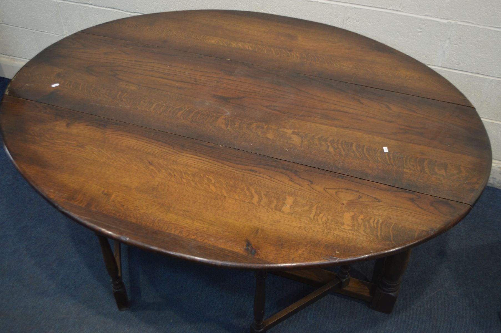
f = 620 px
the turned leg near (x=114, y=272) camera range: 2.3 m.
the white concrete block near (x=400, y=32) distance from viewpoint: 2.7 m.
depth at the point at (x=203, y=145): 2.0 m.
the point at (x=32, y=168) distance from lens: 1.9 m.
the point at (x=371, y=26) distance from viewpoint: 2.7 m.
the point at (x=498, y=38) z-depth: 2.6 m.
